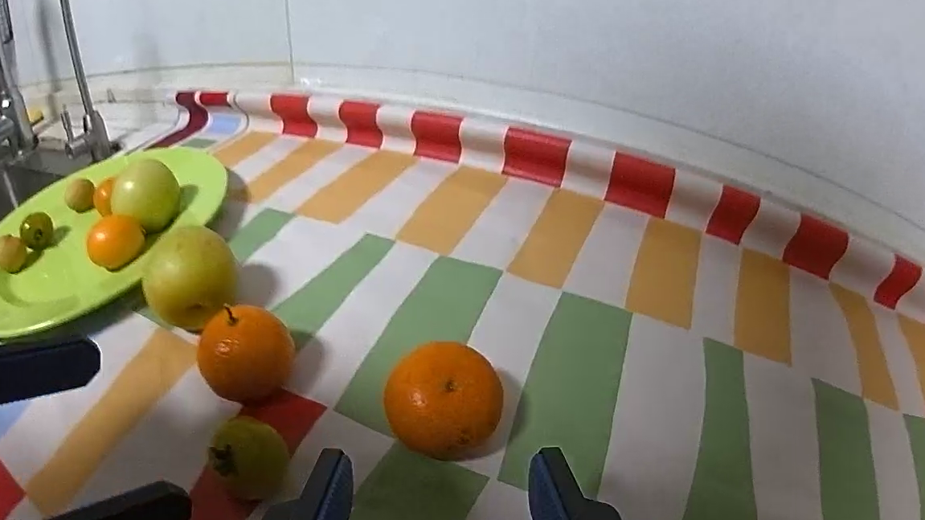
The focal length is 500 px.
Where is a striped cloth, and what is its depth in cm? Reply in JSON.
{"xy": [761, 418], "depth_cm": 19.1}
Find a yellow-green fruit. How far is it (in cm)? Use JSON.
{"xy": [247, 454], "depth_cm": 15.1}
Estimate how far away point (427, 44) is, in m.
0.324
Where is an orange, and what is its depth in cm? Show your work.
Location: (444, 396)
Opposite edges: (391, 427), (495, 371)
Apparent span = √((495 − 391)² + (427 − 371)²) = 118 px
Actual span ≈ 4.1 cm
Depth = focal length × actual span / apparent span = 500 × 4.1 / 118 = 17.4 cm
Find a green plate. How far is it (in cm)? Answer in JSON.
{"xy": [60, 287], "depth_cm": 24.3}
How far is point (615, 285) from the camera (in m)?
0.255
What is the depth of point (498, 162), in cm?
33.9
